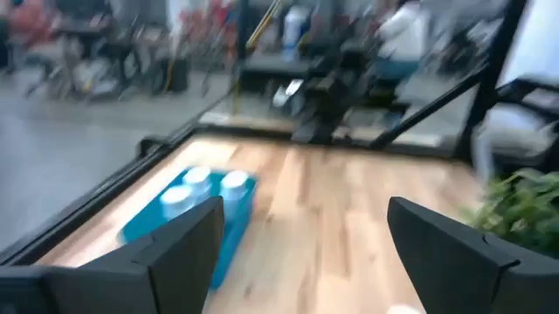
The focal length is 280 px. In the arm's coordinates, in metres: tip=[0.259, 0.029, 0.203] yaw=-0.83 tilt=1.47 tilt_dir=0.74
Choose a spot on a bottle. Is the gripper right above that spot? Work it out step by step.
Bottle: pixel (233, 182)
Where the gripper would land: below the image
Gap right in the image ≈ -0.077 m
Gap up in the image ≈ 0.291 m
Image right, in the arm's axes = (cos(yaw), sin(yaw)) = (cos(-0.83), sin(-0.83)) = (0.675, -0.738)
Image up, in the arm's axes = (-sin(yaw), cos(yaw)) = (0.738, 0.675)
Move = gap right × image right + gap up × image up = -0.077 × (0.675, -0.738) + 0.291 × (0.738, 0.675) = (0.163, 0.253) m
Goal = tip + move = (0.259, 0.029) + (0.163, 0.253) = (0.422, 0.282) m
Distance to move = √(0.163² + 0.253²) = 0.301 m
Lined up (within 0.02 m)? 0.301 ≥ 0.02, so no
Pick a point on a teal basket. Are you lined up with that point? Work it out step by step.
Teal basket: pixel (150, 219)
Where the gripper would land: below the image
Gap right in the image ≈ -0.178 m
Gap up in the image ≈ 0.217 m
Image right, in the arm's axes = (cos(yaw), sin(yaw)) = (cos(-0.83), sin(-0.83)) = (0.675, -0.738)
Image up, in the arm's axes = (-sin(yaw), cos(yaw)) = (0.738, 0.675)
Move = gap right × image right + gap up × image up = -0.178 × (0.675, -0.738) + 0.217 × (0.738, 0.675) = (0.040, 0.278) m
Goal = tip + move = (0.259, 0.029) + (0.040, 0.278) = (0.299, 0.307) m
Distance to move = √(0.040² + 0.278²) = 0.281 m
Lined up (within 0.02 m)? 0.281 ≥ 0.02, so no
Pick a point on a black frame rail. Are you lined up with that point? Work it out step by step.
Black frame rail: pixel (30, 249)
Where the gripper would land: below the image
Gap right in the image ≈ -0.333 m
Gap up in the image ≈ 0.191 m
Image right, in the arm's axes = (cos(yaw), sin(yaw)) = (cos(-0.83), sin(-0.83)) = (0.675, -0.738)
Image up, in the arm's axes = (-sin(yaw), cos(yaw)) = (0.738, 0.675)
Move = gap right × image right + gap up × image up = -0.333 × (0.675, -0.738) + 0.191 × (0.738, 0.675) = (-0.084, 0.375) m
Goal = tip + move = (0.259, 0.029) + (-0.084, 0.375) = (0.175, 0.404) m
Distance to move = √((-0.084)² + 0.375²) = 0.384 m
Lined up (within 0.02 m)? 0.384 ≥ 0.02, so no
